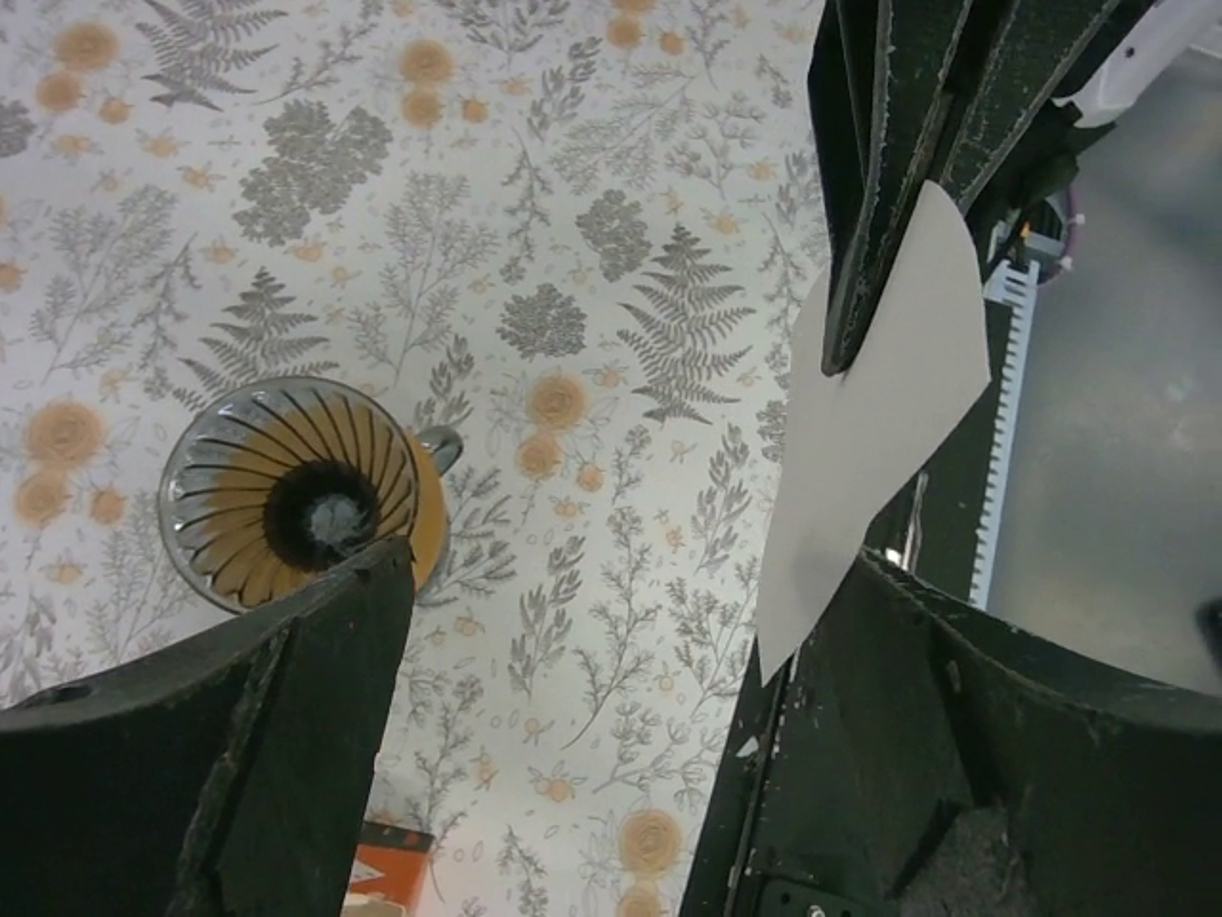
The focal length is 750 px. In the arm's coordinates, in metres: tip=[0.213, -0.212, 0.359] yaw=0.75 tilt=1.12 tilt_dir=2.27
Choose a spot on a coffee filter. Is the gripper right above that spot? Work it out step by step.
Coffee filter: pixel (869, 421)
Going straight down, the gripper lands at: (564, 627)
Error right in the picture ≈ 0.046 m
Error up in the picture ≈ 0.023 m
Picture right, in the arm's axes = (cos(yaw), sin(yaw)) = (cos(0.75), sin(0.75)) = (0.732, 0.682)
Picture up, in the arm's axes = (-sin(yaw), cos(yaw)) = (-0.682, 0.732)
Move = error right × picture right + error up × picture up = 0.046 × (0.732, 0.682) + 0.023 × (-0.682, 0.732) = (0.018, 0.048) m
New position = tip + move = (0.213, -0.212) + (0.018, 0.048) = (0.231, -0.164) m
Distance to move = √(0.018² + 0.048²) = 0.051 m
Lined up (within 0.02 m)? 0.051 ≥ 0.02, so no
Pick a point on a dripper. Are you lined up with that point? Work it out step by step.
Dripper: pixel (287, 493)
Going straight down, the gripper lands at: (564, 627)
Error right in the picture ≈ -0.146 m
Error up in the picture ≈ 0.062 m
Picture right, in the arm's axes = (cos(yaw), sin(yaw)) = (cos(0.75), sin(0.75)) = (0.732, 0.682)
Picture up, in the arm's axes = (-sin(yaw), cos(yaw)) = (-0.682, 0.732)
Move = error right × picture right + error up × picture up = -0.146 × (0.732, 0.682) + 0.062 × (-0.682, 0.732) = (-0.149, -0.054) m
New position = tip + move = (0.213, -0.212) + (-0.149, -0.054) = (0.064, -0.266) m
Distance to move = √((-0.149)² + (-0.054)²) = 0.158 m
Lined up (within 0.02 m)? 0.158 ≥ 0.02, so no
